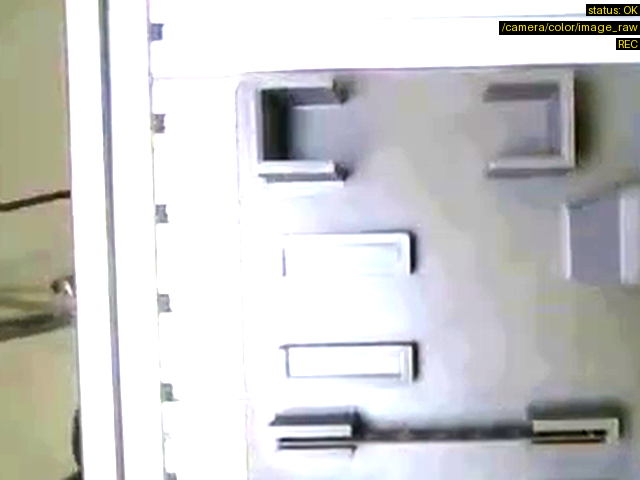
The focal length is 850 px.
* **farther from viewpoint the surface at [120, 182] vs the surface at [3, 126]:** surface at [3, 126]
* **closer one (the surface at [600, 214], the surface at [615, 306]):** surface at [600, 214]
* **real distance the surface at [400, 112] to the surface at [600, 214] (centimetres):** 12
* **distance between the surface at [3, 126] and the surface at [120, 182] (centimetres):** 93
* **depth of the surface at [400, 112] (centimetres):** 36
